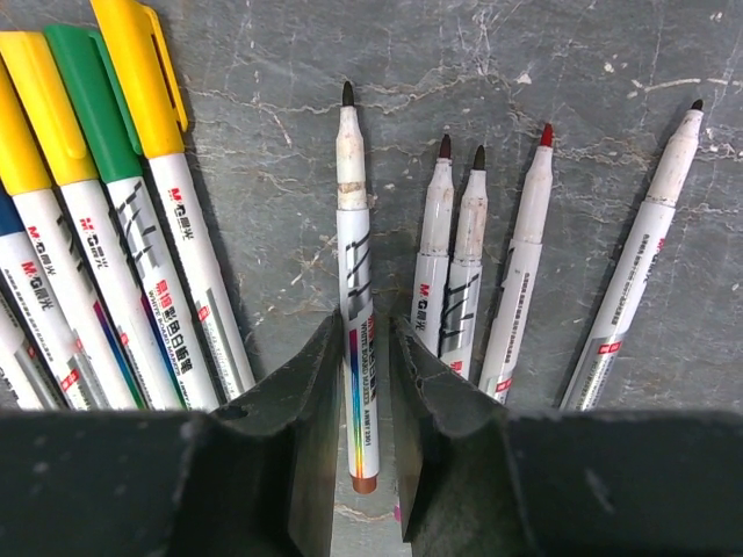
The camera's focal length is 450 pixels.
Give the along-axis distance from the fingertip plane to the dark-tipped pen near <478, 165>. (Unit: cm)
3cm.

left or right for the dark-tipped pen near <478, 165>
Right.

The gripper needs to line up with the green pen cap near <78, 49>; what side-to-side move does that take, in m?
0.08m to the left.

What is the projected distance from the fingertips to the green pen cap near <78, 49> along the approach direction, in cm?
4cm.

